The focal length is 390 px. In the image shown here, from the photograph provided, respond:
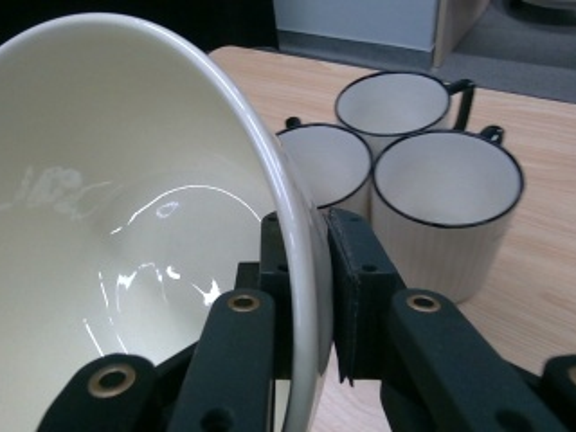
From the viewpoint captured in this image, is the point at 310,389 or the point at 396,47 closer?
the point at 310,389

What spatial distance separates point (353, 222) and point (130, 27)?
0.07m

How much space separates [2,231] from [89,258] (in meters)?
0.03

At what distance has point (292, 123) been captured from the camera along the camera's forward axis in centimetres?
32.9

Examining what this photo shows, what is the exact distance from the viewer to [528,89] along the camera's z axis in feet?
4.40

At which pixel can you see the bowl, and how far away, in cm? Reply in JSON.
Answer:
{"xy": [105, 225], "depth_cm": 16.1}

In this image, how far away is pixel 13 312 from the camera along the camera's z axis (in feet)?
0.46

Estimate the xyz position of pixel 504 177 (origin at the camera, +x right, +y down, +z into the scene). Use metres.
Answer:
(0.133, -0.024, 0.242)

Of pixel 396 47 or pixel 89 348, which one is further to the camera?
pixel 396 47

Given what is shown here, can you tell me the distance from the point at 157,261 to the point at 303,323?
4.18 inches

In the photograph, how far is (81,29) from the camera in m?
0.09

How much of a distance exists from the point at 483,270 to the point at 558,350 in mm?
67

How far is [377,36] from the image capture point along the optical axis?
5.184 feet

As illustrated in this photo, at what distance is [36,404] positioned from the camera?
5.13 inches

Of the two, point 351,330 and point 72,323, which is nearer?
point 351,330

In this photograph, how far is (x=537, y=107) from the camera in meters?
0.41

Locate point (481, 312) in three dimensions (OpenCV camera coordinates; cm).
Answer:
(13.6, 6.8, 27.8)

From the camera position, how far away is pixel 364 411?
24.8cm
